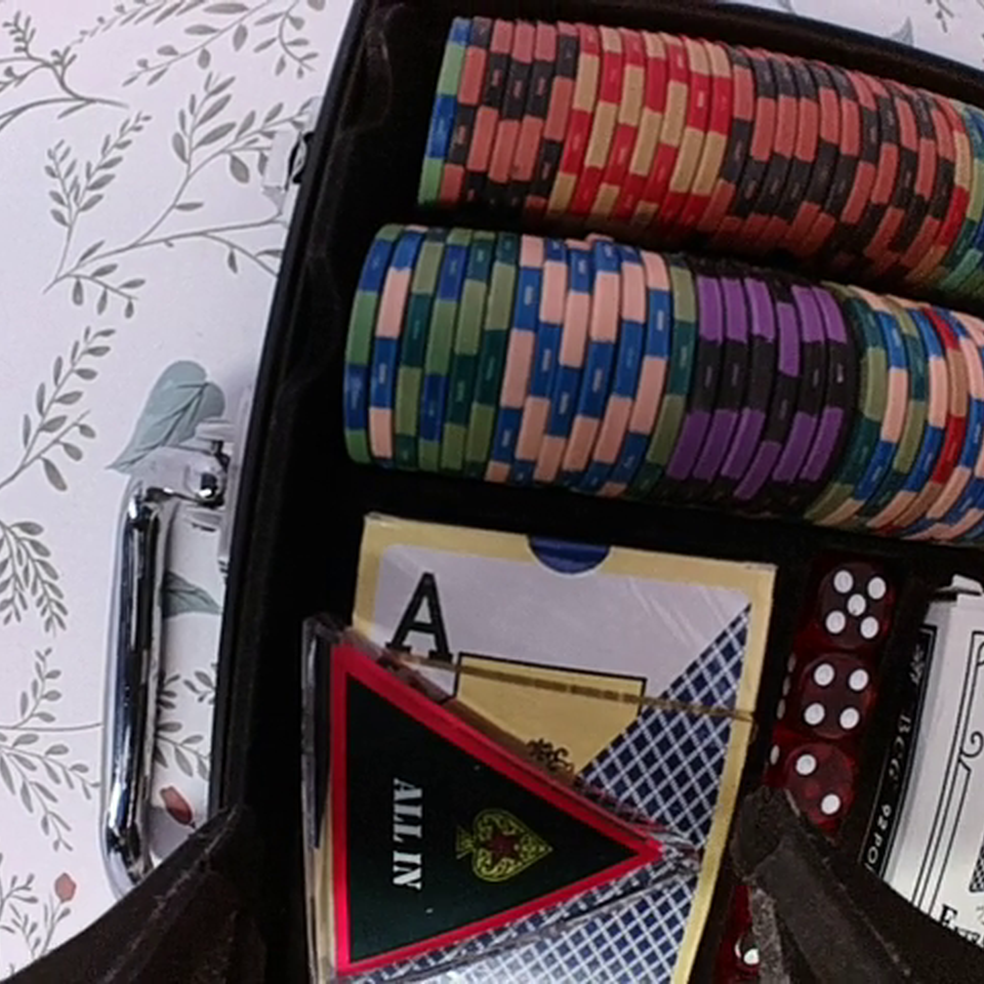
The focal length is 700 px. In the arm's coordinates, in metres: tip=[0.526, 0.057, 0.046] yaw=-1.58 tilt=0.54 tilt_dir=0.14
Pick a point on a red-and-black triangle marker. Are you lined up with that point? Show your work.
Red-and-black triangle marker: pixel (449, 841)
Where the gripper would land: (504, 836)
Offset right in the picture ~ -0.009 m
Offset up in the picture ~ -0.001 m
Picture right, in the arm's axes = (cos(yaw), sin(yaw)) = (cos(-1.58), sin(-1.58)) = (-0.009, -1.000)
Picture up, in the arm's axes = (-sin(yaw), cos(yaw)) = (1.000, -0.009)
Move = offset right * picture right + offset up * picture up = -0.009 * (-0.009, -1.000) + (-0.001) * (1.000, -0.009) = (-0.001, 0.009) m
Goal = tip + move = (0.526, 0.057) + (-0.001, 0.009) = (0.525, 0.066) m
Distance to move = sqrt((-0.001)**2 + 0.009**2) = 0.009 m
Lined up (within 0.02 m)? 0.009 < 0.02, so yes
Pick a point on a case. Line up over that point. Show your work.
Case: pixel (288, 408)
Where the gripper would land: (504, 836)
Offset right in the picture ~ -0.031 m
Offset up in the picture ~ 0.066 m
Picture right, in the arm's axes = (cos(yaw), sin(yaw)) = (cos(-1.58), sin(-1.58)) = (-0.009, -1.000)
Picture up, in the arm's axes = (-sin(yaw), cos(yaw)) = (1.000, -0.009)
Move = offset right * picture right + offset up * picture up = -0.031 * (-0.009, -1.000) + 0.066 * (1.000, -0.009) = (0.066, 0.030) m
Goal = tip + move = (0.526, 0.057) + (0.066, 0.030) = (0.592, 0.087) m
Distance to move = sqrt(0.066**2 + 0.030**2) = 0.072 m
Lined up to begin with (within 0.02 m)? 0.072 >= 0.02, so no
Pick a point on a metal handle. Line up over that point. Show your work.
Metal handle: pixel (138, 679)
Where the gripper would land: (504, 836)
Offset right in the picture ~ -0.081 m
Offset up in the picture ~ 0.016 m
Picture right, in the arm's axes = (cos(yaw), sin(yaw)) = (cos(-1.58), sin(-1.58)) = (-0.009, -1.000)
Picture up, in the arm's axes = (-sin(yaw), cos(yaw)) = (1.000, -0.009)
Move = offset right * picture right + offset up * picture up = -0.081 * (-0.009, -1.000) + 0.016 * (1.000, -0.009) = (0.017, 0.081) m
Goal = tip + move = (0.526, 0.057) + (0.017, 0.081) = (0.543, 0.138) m
Distance to move = sqrt(0.017**2 + 0.081**2) = 0.083 m
Lined up to begin with (within 0.02 m)? 0.083 >= 0.02, so no
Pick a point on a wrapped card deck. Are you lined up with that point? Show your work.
Wrapped card deck: pixel (654, 634)
Where the gripper would land: (504, 836)
Offset right in the picture ~ 0.023 m
Offset up in the picture ~ 0.031 m
Picture right, in the arm's axes = (cos(yaw), sin(yaw)) = (cos(-1.58), sin(-1.58)) = (-0.009, -1.000)
Picture up, in the arm's axes = (-sin(yaw), cos(yaw)) = (1.000, -0.009)
Move = offset right * picture right + offset up * picture up = 0.023 * (-0.009, -1.000) + 0.031 * (1.000, -0.009) = (0.031, -0.023) m
Goal = tip + move = (0.526, 0.057) + (0.031, -0.023) = (0.557, 0.034) m
Distance to move = sqrt(0.031**2 + (-0.023)**2) = 0.039 m
Lined up (within 0.02 m)? 0.039 >= 0.02, so no
